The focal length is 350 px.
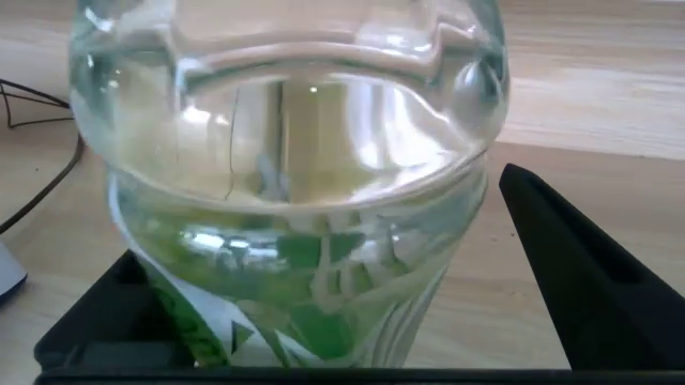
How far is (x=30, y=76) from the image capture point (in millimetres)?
502

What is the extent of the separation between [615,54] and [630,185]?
120mm

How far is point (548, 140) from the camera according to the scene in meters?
0.365

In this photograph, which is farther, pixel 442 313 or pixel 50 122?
pixel 50 122

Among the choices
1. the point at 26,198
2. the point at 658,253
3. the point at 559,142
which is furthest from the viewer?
the point at 559,142

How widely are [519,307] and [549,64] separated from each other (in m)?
0.233

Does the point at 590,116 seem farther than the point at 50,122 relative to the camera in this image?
No

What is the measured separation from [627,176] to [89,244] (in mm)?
470

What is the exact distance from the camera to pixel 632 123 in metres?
0.337

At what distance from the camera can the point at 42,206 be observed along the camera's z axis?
29.7 cm

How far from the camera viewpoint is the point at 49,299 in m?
0.219

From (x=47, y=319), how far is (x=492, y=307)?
0.887ft

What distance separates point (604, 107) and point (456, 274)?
0.792 ft

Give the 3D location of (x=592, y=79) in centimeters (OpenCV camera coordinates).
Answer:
(23.3, -10.3, 32.4)

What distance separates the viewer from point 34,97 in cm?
48.6

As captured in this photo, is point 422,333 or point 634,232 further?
point 634,232

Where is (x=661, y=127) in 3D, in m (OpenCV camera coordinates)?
(0.306, -0.060, 0.333)

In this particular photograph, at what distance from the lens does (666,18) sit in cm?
28.9

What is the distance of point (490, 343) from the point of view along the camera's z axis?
7.82 inches

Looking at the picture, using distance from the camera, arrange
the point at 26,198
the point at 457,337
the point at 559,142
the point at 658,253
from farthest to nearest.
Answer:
the point at 559,142
the point at 26,198
the point at 658,253
the point at 457,337

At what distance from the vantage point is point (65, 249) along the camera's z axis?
0.839 feet

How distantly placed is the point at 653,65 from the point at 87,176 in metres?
0.529

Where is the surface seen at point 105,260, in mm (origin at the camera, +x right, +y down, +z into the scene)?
(-168, 50, 248)
